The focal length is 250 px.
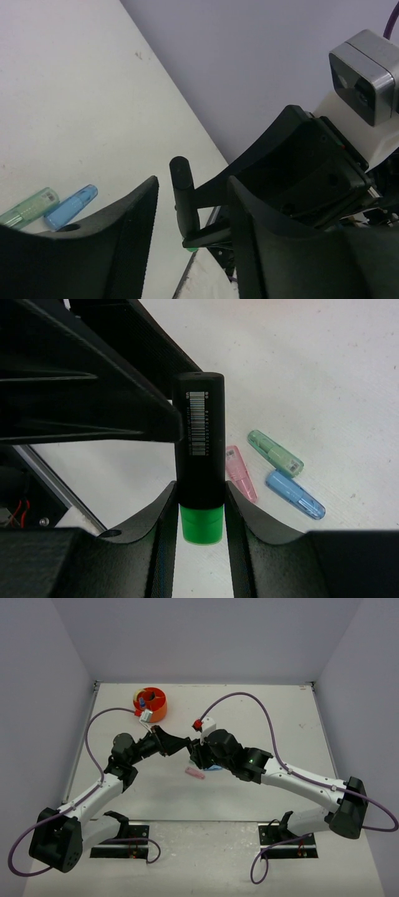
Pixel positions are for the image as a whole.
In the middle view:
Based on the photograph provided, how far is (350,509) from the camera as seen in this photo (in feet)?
1.030

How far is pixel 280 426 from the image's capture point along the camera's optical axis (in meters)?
0.346

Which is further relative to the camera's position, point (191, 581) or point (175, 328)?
point (175, 328)

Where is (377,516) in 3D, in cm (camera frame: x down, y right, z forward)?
(8.2, 22.0, 30.7)

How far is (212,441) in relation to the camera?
0.120 meters

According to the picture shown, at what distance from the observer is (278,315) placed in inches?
14.62

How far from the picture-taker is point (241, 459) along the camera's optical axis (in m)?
0.345

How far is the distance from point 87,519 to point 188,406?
336mm

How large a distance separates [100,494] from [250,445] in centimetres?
24.2

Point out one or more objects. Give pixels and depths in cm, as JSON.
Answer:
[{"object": "highlighter", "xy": [198, 442], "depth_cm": 12.0}]

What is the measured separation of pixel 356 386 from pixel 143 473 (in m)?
0.330

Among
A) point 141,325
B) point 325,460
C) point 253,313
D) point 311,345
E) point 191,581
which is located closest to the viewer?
point 191,581

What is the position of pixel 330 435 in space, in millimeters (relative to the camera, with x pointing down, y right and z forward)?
(-24, 172, 332)

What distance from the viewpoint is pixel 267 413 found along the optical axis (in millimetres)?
352

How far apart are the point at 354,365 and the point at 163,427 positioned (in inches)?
13.72

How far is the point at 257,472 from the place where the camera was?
13.47 inches

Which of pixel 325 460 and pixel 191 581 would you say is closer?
pixel 191 581

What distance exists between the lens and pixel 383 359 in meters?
0.334
